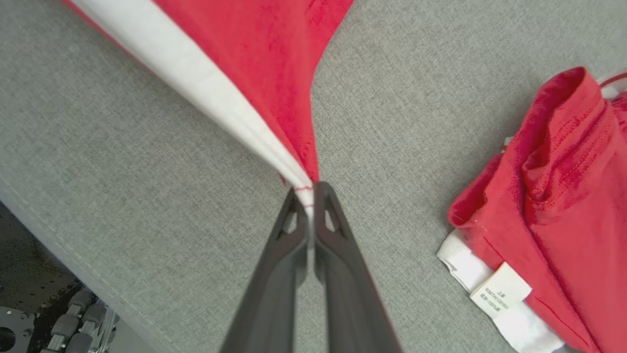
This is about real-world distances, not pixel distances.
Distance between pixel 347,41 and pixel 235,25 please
61 millimetres
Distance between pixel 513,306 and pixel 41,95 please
289 millimetres
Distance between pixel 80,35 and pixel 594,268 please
327 millimetres
